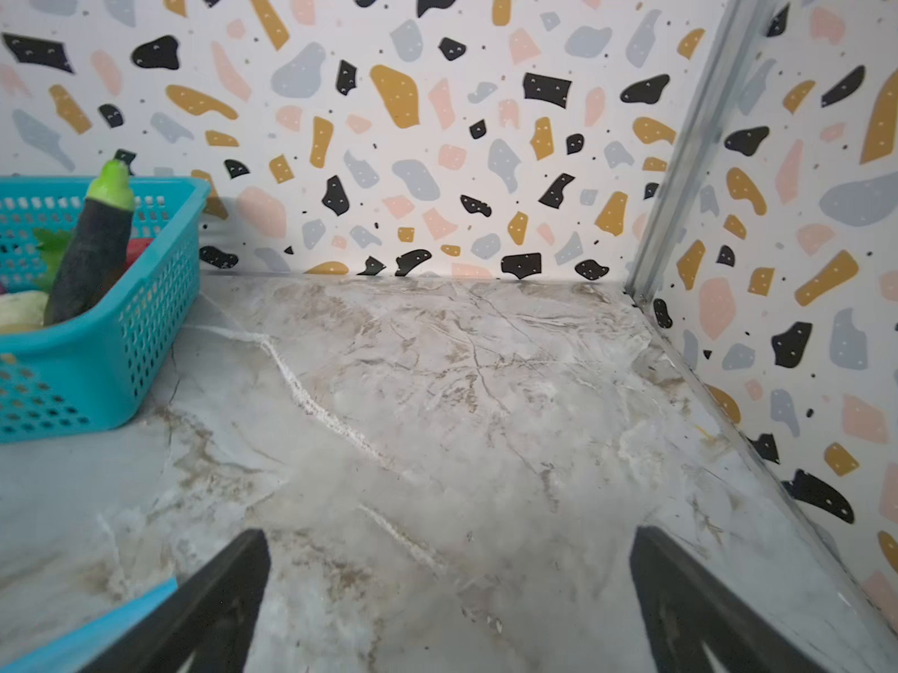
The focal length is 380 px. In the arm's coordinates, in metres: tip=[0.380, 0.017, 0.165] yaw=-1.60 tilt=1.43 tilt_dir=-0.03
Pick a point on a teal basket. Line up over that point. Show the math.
Teal basket: at (62, 379)
Where the gripper would land: below the picture
Offset right in the picture: about -0.233 m
Offset up in the picture: about 0.127 m
Picture right, in the arm's axes = (cos(yaw), sin(yaw)) = (cos(-1.60), sin(-1.60)) = (-0.029, -1.000)
Picture up, in the arm's axes = (-sin(yaw), cos(yaw)) = (1.000, -0.029)
Move = offset right * picture right + offset up * picture up = -0.233 * (-0.029, -1.000) + 0.127 * (1.000, -0.029) = (0.134, 0.229) m
Target = tip + move = (0.380, 0.017) + (0.134, 0.229) = (0.514, 0.246) m
Length of the move = sqrt(0.134^2 + 0.229^2) = 0.265 m
Lined up already (within 0.02 m)? 0.265 >= 0.02, so no
